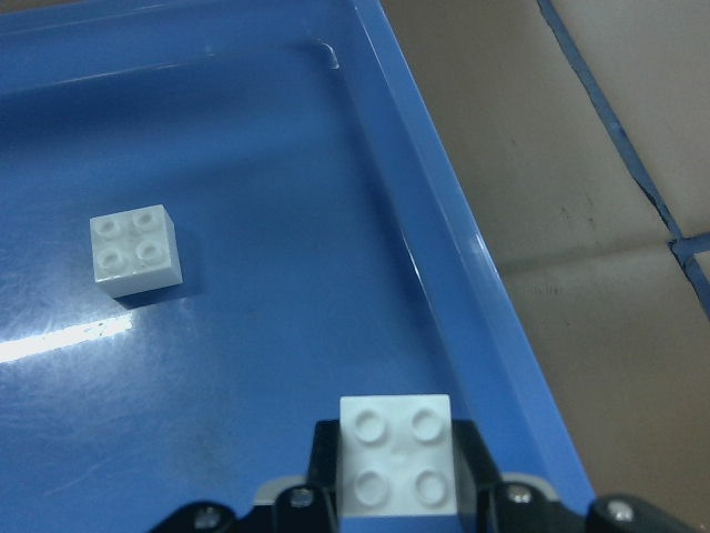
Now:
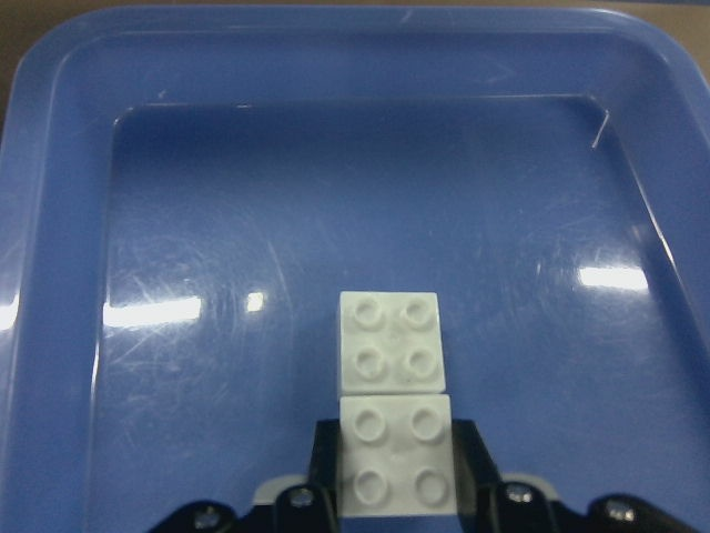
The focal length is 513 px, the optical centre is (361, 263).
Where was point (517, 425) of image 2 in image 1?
[255, 289]
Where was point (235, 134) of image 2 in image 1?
[33, 113]
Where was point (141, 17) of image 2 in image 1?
out of view
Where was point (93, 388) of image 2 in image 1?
out of view
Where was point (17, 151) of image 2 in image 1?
out of view
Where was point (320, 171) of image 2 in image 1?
[102, 131]
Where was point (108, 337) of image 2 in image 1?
out of view
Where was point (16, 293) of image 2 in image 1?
out of view
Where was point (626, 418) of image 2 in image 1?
[339, 272]
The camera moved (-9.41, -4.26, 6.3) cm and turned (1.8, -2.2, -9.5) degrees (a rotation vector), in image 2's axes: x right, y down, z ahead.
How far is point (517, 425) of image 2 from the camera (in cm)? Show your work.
Match in image 1: (255, 289)
Lens distortion: small
Without the rotation = (255, 289) rotated by (-1.8, 2.2, 9.5) degrees = (271, 289)
Disparity in x = 271 - 517 = -246 px
Pixels from centre = 271 - 361 = -90 px
Depth = (focal length * move right - pixels from centre * move ahead) / disparity = (513 * (-9.41) - (-90) * 6.3) / (-246) = (-4827.33 - (-567)) / (-246) = -4260.33 / (-246) = 17.3 cm
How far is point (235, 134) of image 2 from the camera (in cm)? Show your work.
Match in image 1: (33, 113)
Lens distortion: small
Without the rotation = (33, 113) rotated by (-1.8, 2.2, 9.5) degrees = (90, 85)
Disparity in x = 90 - 235 = -145 px
Pixels from centre = 90 - 361 = -271 px
Depth = (focal length * move right - pixels from centre * move ahead) / disparity = (513 * (-9.41) - (-271) * 6.3) / (-145) = (-4827.33 - (-1707.3)) / (-145) = -3120.03 / (-145) = 21.5 cm
